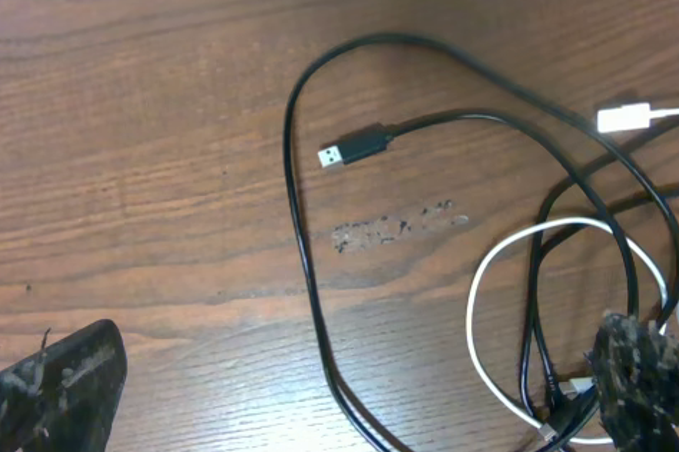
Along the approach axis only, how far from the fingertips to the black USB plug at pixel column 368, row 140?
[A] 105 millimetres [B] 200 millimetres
B
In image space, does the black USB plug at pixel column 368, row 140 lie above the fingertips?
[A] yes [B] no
A
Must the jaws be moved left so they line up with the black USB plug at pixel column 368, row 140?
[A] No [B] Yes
A
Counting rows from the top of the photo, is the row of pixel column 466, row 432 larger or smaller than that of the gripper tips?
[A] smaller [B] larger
B
